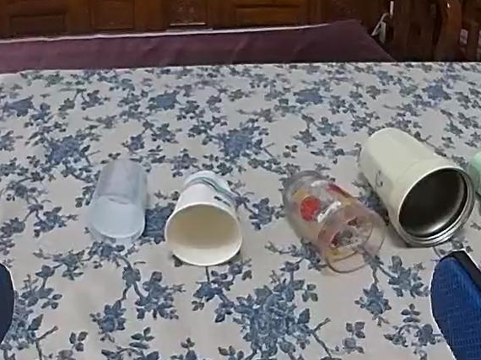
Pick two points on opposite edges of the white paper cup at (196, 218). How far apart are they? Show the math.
Actual size ≈ 6.2 cm
Edge pixels: (169, 218), (237, 218)
Size in the image = 237 − 169 = 68 px
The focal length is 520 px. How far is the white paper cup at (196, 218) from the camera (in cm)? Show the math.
Distance from the camera = focal length × actual size / size in the image = 520 × 6.2 / 68 = 47.4 cm
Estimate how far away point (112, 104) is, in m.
0.801
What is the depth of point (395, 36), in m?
1.339
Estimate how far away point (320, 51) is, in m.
1.348
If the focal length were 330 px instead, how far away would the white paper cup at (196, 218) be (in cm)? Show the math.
Distance from the camera = focal length × actual size / size in the image = 330 × 6.2 / 68 = 30.1 cm
